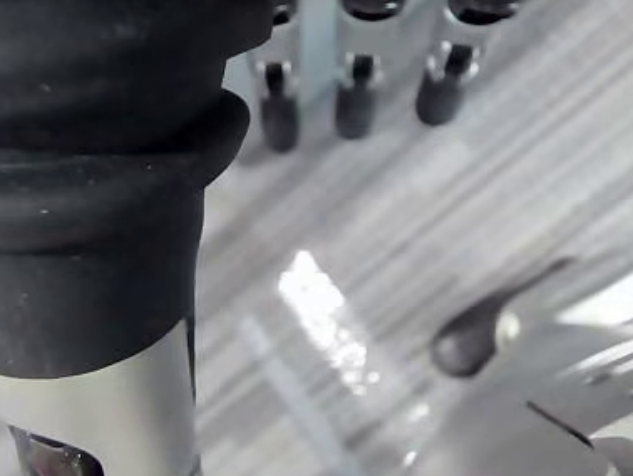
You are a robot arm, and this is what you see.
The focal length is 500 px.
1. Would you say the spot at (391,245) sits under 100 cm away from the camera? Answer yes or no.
Yes.
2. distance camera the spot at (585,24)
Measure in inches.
22.0 in.
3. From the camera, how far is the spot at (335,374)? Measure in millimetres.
625 mm.
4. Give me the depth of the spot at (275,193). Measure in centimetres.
64.5 cm.
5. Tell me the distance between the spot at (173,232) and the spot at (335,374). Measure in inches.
22.8 in.
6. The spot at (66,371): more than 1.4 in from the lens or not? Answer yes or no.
Yes.
